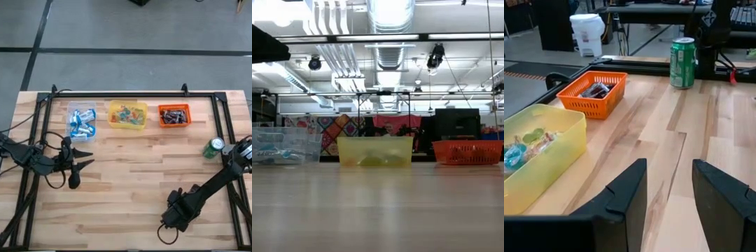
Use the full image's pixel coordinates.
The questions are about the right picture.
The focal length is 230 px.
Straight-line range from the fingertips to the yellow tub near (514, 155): 32.5 cm.
